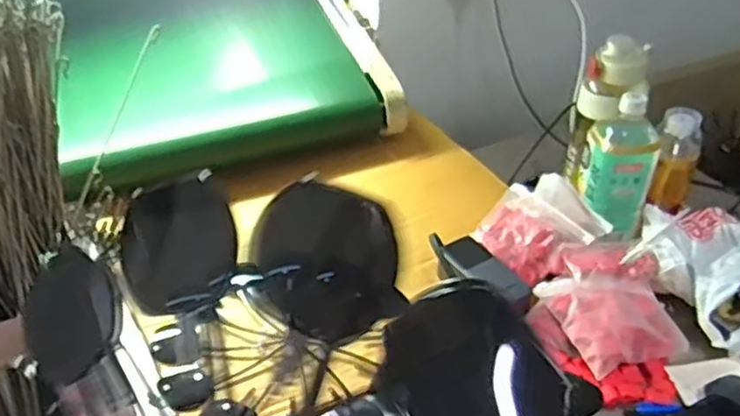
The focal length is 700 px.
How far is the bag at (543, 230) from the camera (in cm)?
93.5
